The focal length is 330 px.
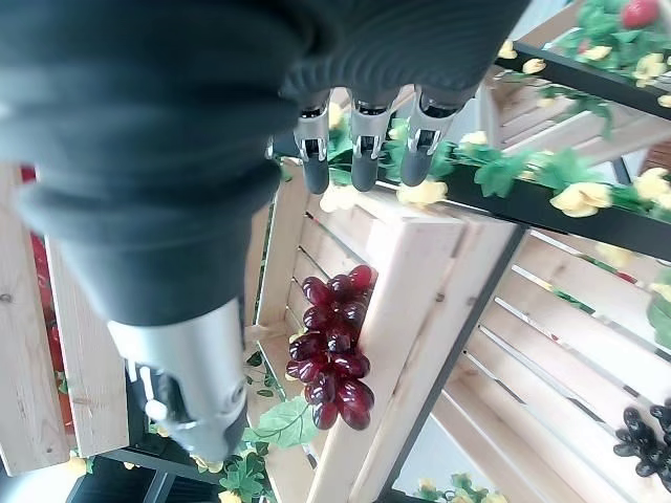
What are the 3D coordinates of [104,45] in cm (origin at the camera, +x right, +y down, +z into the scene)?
(-2.6, -2.7, 4.0)

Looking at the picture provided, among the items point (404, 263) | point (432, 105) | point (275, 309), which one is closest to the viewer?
point (432, 105)

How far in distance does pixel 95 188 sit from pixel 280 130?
0.032 m

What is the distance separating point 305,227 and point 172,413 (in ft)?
1.734

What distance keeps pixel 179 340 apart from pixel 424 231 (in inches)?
7.92

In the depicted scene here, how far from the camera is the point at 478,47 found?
2.85 inches

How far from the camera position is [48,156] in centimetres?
4.9

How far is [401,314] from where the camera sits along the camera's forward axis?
0.267 meters

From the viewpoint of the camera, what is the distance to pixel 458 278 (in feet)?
0.919

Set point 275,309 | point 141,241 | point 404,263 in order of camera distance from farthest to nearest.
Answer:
point 275,309, point 404,263, point 141,241

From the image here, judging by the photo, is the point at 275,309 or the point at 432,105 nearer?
the point at 432,105

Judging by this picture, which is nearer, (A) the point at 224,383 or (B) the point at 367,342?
(A) the point at 224,383

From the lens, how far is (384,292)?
24.8cm

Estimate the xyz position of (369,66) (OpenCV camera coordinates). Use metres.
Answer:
(0.011, -0.045, 0.074)

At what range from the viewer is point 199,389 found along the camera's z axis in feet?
0.264

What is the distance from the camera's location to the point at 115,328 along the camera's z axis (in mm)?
72

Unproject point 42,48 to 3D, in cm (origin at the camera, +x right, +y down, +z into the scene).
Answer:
(-3.4, -2.7, 4.0)

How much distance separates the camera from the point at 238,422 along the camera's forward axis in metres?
0.095

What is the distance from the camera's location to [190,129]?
1.92 inches

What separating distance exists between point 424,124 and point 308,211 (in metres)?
0.451

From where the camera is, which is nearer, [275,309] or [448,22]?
[448,22]

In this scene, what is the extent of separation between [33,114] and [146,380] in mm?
57
